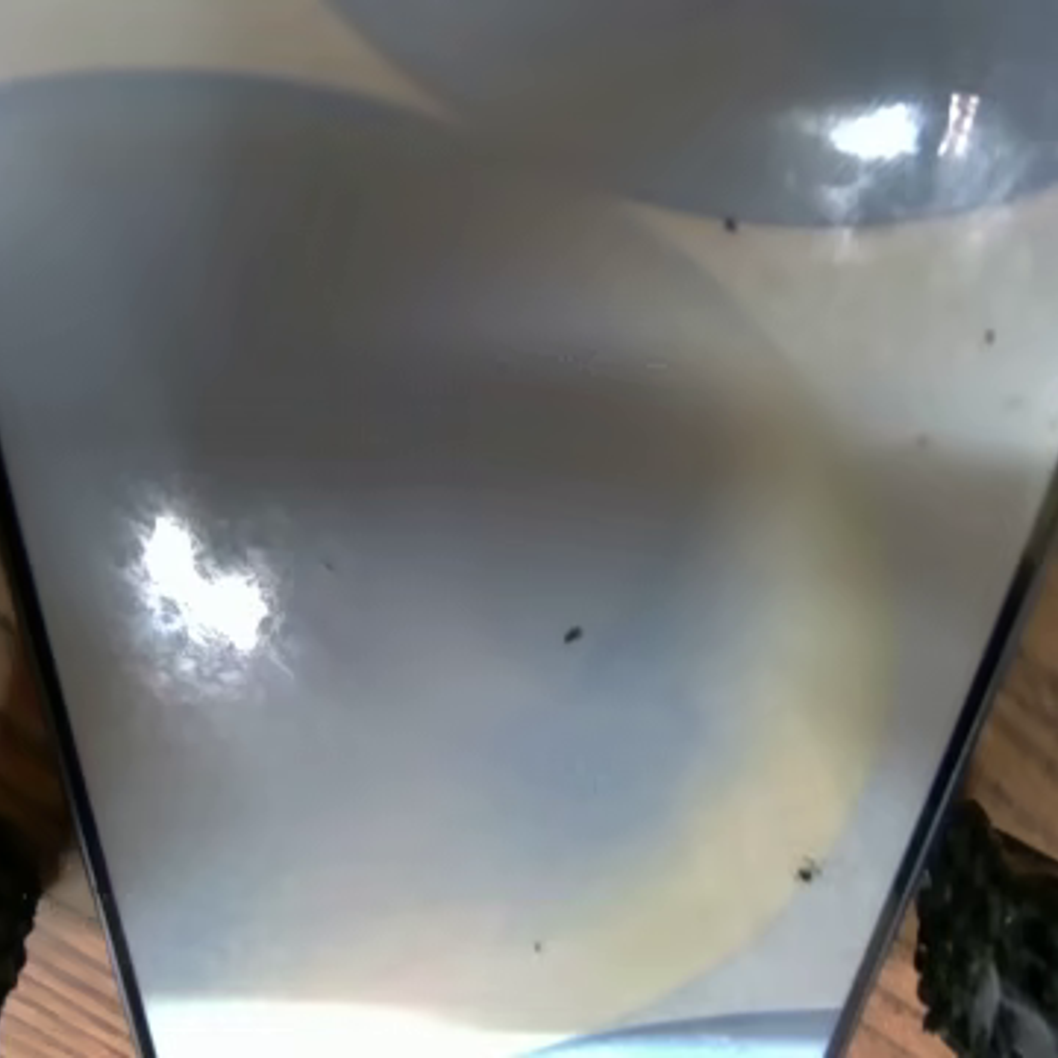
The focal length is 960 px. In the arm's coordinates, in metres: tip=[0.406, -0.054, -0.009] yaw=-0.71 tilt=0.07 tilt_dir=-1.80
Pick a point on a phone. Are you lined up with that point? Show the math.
Phone: at (545, 336)
Spot straight below the gripper: (475, 869)
Gap right in the image ~ 0.004 m
Gap up in the image ~ 0.056 m
Image right, in the arm's axes = (cos(yaw), sin(yaw)) = (cos(-0.71), sin(-0.71)) = (0.758, -0.652)
Image up, in the arm's axes = (-sin(yaw), cos(yaw)) = (0.652, 0.758)
Move = gap right * image right + gap up * image up = 0.004 * (0.758, -0.652) + 0.056 * (0.652, 0.758) = (0.040, 0.040) m
Target = tip + move = (0.406, -0.054) + (0.040, 0.040) = (0.446, -0.014) m
Distance to move = sqrt(0.040**2 + 0.040**2) = 0.057 m
Lined up (within 0.02 m)? 0.057 >= 0.02, so no
